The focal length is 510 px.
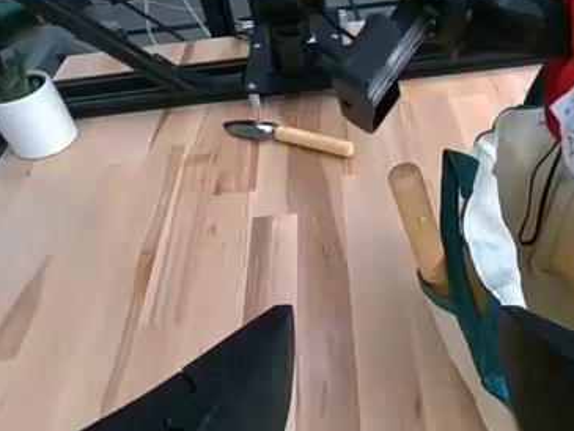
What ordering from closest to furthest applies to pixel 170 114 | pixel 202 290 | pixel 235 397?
pixel 235 397 < pixel 202 290 < pixel 170 114

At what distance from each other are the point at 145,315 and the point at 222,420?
39.7 centimetres

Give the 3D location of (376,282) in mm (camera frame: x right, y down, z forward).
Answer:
(76, 56, 419)

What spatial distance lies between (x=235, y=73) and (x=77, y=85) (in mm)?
213

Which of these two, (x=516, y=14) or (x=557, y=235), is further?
(x=557, y=235)

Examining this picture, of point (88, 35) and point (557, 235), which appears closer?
point (557, 235)

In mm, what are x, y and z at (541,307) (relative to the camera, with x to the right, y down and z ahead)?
(196, 71, 367)

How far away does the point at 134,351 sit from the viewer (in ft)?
1.364

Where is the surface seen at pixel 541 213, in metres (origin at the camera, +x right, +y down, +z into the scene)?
(0.186, -0.002, 0.350)

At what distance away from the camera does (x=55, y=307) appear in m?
0.467

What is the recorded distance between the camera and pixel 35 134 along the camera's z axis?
0.628 meters

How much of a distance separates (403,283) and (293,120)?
27.9cm

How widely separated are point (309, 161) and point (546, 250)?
26.9 cm

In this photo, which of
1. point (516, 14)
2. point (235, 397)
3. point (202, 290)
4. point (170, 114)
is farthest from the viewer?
point (170, 114)

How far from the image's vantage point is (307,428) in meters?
0.341

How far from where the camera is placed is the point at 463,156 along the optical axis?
0.299m

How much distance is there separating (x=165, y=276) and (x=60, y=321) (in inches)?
3.61

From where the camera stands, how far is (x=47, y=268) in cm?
50.4

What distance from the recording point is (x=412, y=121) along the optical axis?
1.877ft

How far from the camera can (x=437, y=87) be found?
24.19 inches

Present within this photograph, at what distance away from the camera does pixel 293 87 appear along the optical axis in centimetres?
65.2

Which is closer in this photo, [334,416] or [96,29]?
[334,416]

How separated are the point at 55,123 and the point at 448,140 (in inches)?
17.84
